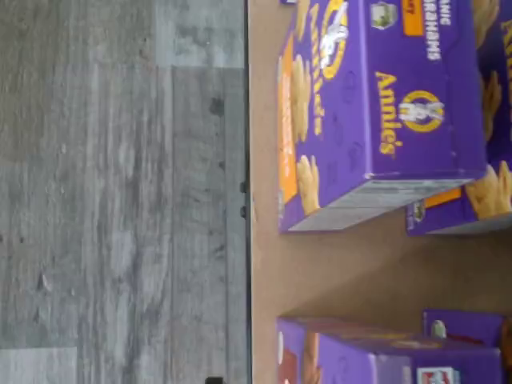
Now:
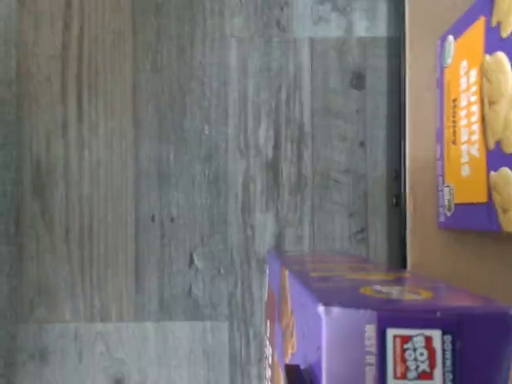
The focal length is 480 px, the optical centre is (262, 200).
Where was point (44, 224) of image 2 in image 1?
out of view
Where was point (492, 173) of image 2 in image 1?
[298, 164]
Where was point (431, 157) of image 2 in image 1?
[271, 171]
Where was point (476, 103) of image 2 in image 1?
[289, 107]
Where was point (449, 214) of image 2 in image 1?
[282, 217]
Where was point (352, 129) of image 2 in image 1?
[212, 151]
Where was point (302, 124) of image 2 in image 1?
[163, 145]
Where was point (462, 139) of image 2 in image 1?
[284, 143]
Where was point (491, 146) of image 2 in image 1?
[296, 140]
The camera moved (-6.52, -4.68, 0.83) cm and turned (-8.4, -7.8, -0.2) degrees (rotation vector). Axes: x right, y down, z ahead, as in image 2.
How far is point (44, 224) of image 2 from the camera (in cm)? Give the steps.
Same point in image 1: out of view, so can't triangulate
Depth ≈ 42.1 cm
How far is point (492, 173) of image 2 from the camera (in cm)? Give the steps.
Same point in image 1: (298, 164)
Lens distortion: small
Corrected for the turn = (298, 164) rotated by (8.4, 7.8, 0.2) degrees = (367, 91)
Parallax in x = 367 − 492 = -125 px
Pixels from centre = 367 − 262 = 105 px
Depth = (focal length × move right − pixels from centre × move ahead) ÷ parallax = (480 × (-6.52) − 105 × 0.83) ÷ (-125) = (-3129.6 − 87.15) ÷ (-125) = -3216.75 ÷ (-125) = 25.7 cm
